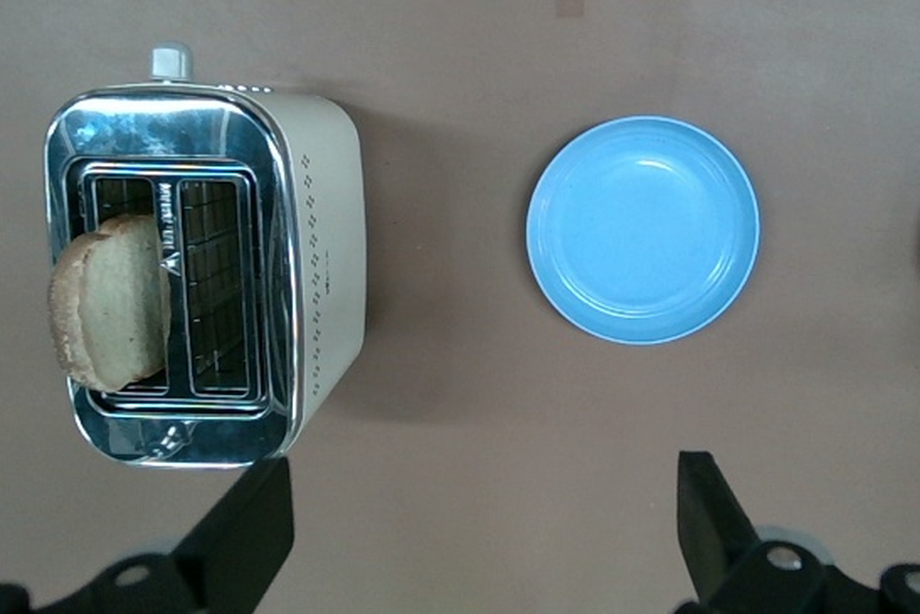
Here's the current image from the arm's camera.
> If a loop walks image rows from top to bottom, which of the toaster seen at column 246, row 172 or the slice seen at column 108, row 298 does it hit last?
A) the toaster
B) the slice
B) the slice
> To push the blue plate seen at column 643, row 231 out of the shot without it ever being centred, should the camera turn right or left?
A) right
B) left
B) left
> In a y-up frame laid over the photo, is the y component of the offset vector from the toaster seen at column 246, row 172 toward the slice seen at column 108, row 298 positive or negative?
A) negative
B) positive
A) negative
